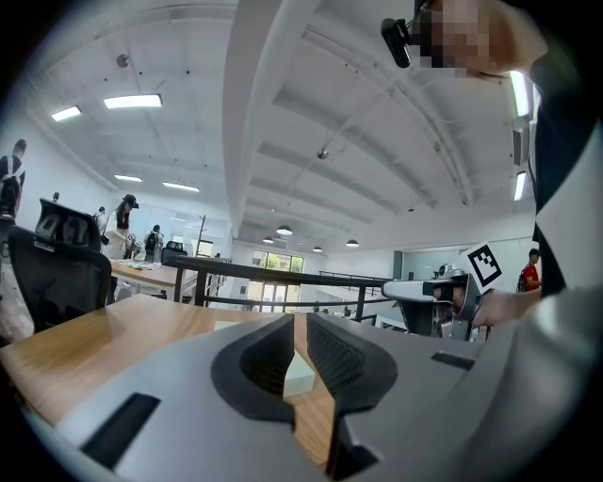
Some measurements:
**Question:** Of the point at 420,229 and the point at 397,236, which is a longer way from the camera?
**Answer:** The point at 397,236

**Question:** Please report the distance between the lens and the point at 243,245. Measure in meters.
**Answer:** 7.09 meters

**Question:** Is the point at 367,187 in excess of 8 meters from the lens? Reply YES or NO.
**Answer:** NO

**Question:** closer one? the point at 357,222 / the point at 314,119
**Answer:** The point at 314,119

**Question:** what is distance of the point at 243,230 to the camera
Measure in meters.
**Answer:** 7.32 meters

